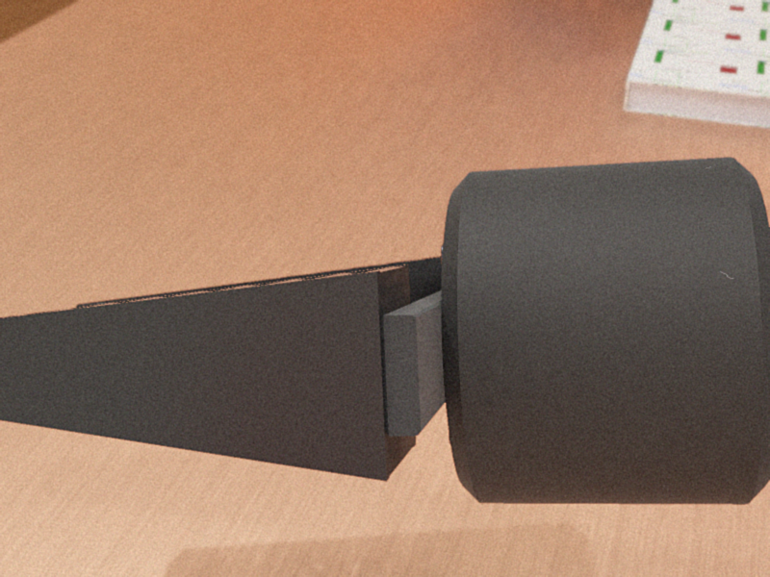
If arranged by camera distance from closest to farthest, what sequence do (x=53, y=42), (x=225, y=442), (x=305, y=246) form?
1. (x=225, y=442)
2. (x=305, y=246)
3. (x=53, y=42)

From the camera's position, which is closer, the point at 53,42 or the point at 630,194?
the point at 630,194

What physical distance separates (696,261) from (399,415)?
0.064 metres

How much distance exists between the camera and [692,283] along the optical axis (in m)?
0.195

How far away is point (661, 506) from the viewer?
0.339m

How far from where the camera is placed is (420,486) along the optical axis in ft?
1.137

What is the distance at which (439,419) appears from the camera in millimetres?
375

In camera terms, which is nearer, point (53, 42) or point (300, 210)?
point (300, 210)

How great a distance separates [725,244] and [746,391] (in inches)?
1.09

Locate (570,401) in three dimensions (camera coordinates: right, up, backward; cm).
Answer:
(3.5, -2.2, -20.0)

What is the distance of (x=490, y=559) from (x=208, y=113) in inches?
14.15

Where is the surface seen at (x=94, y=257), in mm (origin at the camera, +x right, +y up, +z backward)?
(-129, 14, -468)

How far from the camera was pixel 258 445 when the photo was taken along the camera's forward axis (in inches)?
7.43

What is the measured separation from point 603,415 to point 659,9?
0.560 meters

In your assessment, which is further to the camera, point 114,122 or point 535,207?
point 114,122

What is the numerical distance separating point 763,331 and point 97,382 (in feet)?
0.413

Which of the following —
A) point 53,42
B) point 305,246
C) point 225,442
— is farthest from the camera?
point 53,42

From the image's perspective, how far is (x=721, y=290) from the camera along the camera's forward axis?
194mm

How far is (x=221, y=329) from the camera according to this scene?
0.191 metres

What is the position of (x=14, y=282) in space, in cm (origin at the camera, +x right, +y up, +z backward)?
(-15.9, 0.3, -45.1)

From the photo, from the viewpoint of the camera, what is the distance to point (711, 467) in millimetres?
202

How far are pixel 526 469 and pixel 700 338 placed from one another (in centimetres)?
4.3

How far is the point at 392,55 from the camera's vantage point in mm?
678
